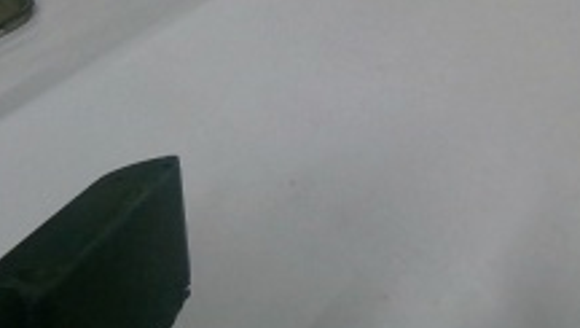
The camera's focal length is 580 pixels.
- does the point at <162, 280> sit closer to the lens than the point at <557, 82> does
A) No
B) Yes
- B
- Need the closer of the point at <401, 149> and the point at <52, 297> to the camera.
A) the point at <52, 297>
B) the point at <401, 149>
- A
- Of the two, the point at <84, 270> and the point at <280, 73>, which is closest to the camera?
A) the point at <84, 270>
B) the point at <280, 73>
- A
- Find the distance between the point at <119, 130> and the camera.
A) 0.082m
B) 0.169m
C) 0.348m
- B
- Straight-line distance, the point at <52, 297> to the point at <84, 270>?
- 0.006m
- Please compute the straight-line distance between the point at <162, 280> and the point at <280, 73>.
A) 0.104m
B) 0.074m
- A
